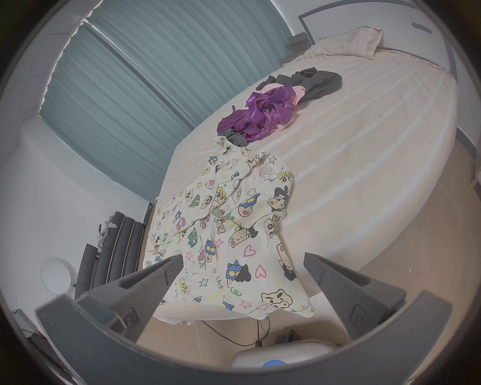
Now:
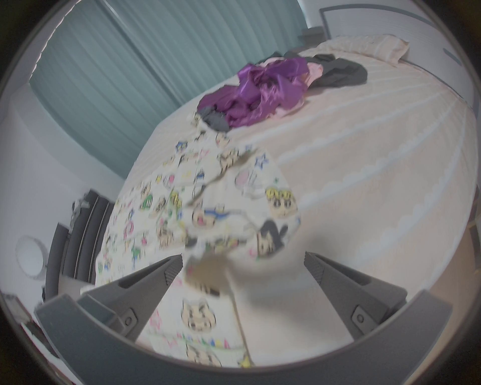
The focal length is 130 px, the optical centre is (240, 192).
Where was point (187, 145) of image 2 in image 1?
[217, 158]
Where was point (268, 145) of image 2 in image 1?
[275, 150]
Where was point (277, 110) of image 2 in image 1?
[278, 126]
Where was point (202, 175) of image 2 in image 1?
[238, 174]
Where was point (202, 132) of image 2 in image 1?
[228, 148]
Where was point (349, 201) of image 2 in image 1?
[324, 170]
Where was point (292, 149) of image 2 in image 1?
[290, 150]
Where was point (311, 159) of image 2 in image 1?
[301, 153]
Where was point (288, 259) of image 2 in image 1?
[295, 203]
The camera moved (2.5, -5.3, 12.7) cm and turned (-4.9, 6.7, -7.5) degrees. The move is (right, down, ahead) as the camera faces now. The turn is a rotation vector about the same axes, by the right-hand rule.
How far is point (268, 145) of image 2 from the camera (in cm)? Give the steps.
In image 1: (275, 150)
Lens distortion: small
Corrected for the turn = (275, 150) rotated by (4.9, -6.7, 7.5) degrees = (266, 143)
Shift in x = 266 - 268 = -2 px, too small to triangulate
Depth by eye ≈ 21.2 cm
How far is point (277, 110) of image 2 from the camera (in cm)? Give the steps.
In image 1: (278, 126)
Lens distortion: too large to triangulate
Depth by eye ≈ 24.1 cm
